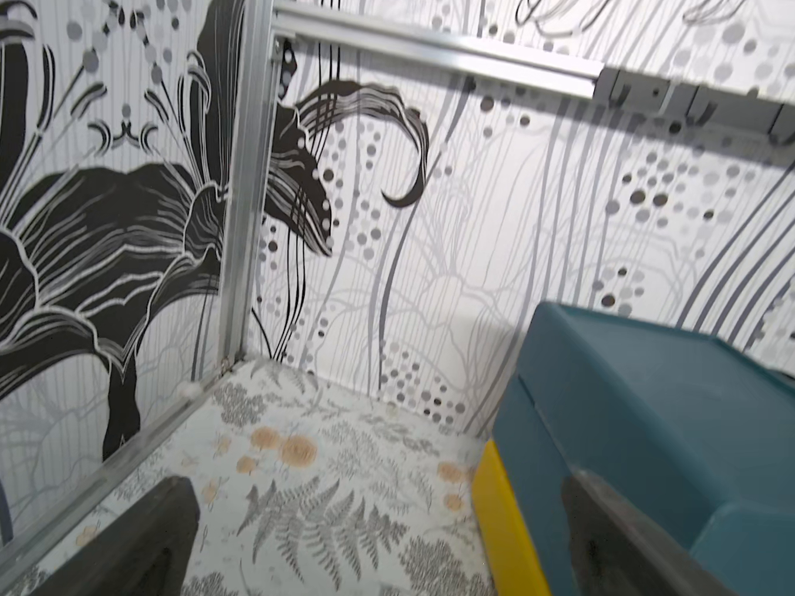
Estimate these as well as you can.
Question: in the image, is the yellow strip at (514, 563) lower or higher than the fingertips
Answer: Lower.

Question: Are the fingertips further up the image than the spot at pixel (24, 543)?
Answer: Yes.

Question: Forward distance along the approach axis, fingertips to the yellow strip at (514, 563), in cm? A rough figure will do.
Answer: 11 cm.

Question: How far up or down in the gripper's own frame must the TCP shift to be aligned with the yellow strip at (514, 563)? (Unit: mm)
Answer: Down: 241 mm.

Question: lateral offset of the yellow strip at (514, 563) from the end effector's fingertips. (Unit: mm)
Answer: Right: 111 mm.

